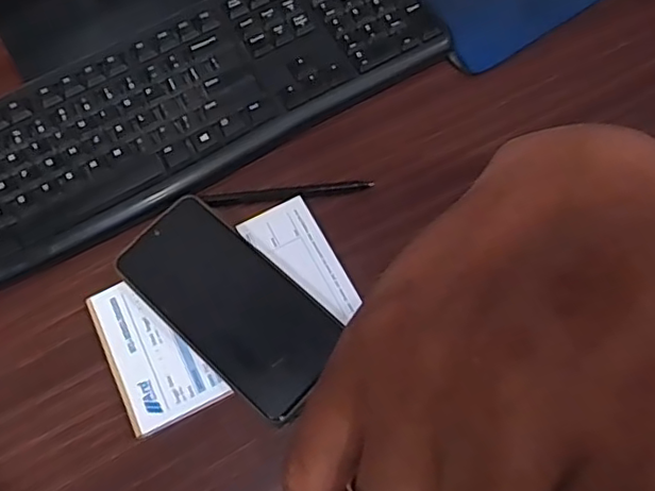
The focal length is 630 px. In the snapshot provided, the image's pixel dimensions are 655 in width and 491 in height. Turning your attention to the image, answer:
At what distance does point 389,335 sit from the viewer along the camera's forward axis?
135 mm

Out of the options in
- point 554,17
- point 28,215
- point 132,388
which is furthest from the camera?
point 554,17

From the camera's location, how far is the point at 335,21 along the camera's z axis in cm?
50.6

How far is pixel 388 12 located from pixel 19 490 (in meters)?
0.434

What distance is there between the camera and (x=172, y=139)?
0.473 m

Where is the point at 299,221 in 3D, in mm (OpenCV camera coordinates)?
(-20, -17, 453)

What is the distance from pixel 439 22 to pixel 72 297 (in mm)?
349

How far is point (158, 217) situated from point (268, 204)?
0.259ft

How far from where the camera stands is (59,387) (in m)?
0.423

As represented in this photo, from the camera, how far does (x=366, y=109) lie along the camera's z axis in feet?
1.582

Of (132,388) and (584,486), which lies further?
(132,388)

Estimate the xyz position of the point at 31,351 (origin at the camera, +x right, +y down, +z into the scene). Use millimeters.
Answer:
(-203, 73, 432)

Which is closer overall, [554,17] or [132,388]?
[132,388]

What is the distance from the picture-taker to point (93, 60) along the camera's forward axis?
0.508 metres

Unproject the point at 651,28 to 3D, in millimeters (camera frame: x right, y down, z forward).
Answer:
(263, -177, 511)

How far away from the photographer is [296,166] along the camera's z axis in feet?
1.559

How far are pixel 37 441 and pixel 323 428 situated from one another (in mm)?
341

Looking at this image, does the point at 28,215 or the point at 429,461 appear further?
the point at 28,215

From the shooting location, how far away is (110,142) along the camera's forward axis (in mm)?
475

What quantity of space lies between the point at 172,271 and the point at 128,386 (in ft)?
0.263

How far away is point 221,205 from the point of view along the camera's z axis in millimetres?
463

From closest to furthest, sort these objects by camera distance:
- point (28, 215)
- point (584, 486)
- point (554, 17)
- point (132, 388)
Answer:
point (584, 486)
point (132, 388)
point (28, 215)
point (554, 17)

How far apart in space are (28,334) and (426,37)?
1.212ft
